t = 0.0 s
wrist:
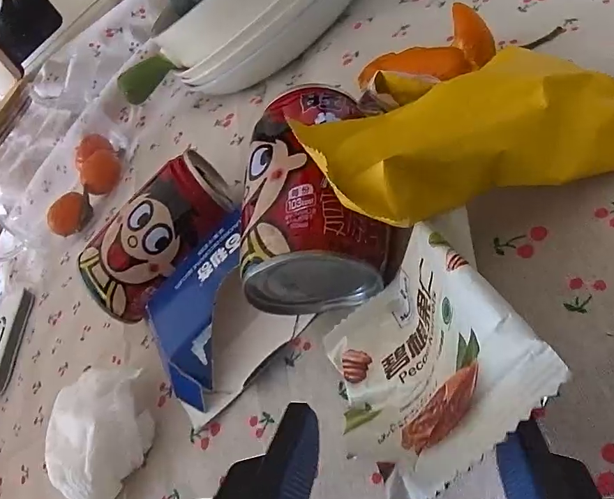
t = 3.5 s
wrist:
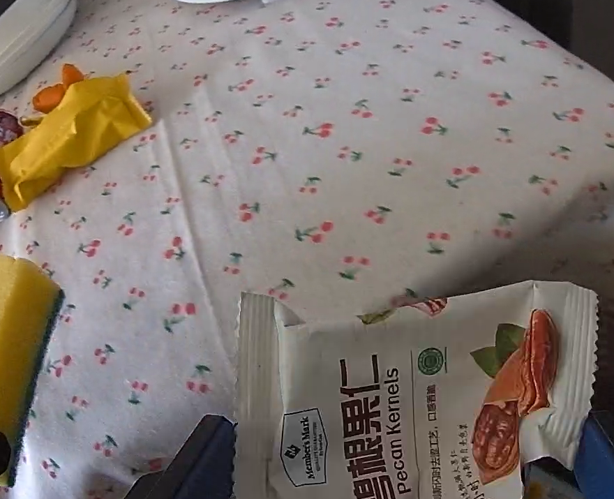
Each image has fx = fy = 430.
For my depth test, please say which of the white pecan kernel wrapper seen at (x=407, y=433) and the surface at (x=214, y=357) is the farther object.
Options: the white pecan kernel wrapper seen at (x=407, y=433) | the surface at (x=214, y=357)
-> the surface at (x=214, y=357)
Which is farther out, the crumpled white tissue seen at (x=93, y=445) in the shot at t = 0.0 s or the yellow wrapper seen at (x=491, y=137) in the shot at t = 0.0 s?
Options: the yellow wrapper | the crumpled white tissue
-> the crumpled white tissue
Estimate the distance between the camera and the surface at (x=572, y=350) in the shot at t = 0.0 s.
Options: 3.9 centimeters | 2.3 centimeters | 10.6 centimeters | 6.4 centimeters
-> 10.6 centimeters
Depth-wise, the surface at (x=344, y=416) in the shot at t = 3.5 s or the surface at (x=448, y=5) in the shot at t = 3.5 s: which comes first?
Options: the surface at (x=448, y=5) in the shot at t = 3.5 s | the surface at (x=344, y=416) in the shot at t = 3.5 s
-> the surface at (x=344, y=416) in the shot at t = 3.5 s
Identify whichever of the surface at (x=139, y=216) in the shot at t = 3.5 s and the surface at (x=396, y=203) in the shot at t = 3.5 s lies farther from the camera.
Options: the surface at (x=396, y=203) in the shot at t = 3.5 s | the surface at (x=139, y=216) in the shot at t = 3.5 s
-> the surface at (x=139, y=216) in the shot at t = 3.5 s
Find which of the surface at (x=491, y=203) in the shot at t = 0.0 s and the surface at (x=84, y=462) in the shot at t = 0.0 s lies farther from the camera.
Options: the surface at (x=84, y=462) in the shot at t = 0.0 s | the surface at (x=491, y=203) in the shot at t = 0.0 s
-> the surface at (x=84, y=462) in the shot at t = 0.0 s
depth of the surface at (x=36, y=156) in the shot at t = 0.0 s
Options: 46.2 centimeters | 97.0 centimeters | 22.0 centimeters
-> 46.2 centimeters
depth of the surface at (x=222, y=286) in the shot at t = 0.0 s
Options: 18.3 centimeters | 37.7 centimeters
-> 18.3 centimeters
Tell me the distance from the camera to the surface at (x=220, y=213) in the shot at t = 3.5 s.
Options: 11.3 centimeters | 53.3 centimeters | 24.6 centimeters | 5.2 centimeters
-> 24.6 centimeters
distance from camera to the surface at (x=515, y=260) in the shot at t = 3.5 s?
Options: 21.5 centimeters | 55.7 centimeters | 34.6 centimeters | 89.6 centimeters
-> 21.5 centimeters
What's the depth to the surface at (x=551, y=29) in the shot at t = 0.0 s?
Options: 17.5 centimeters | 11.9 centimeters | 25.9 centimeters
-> 17.5 centimeters
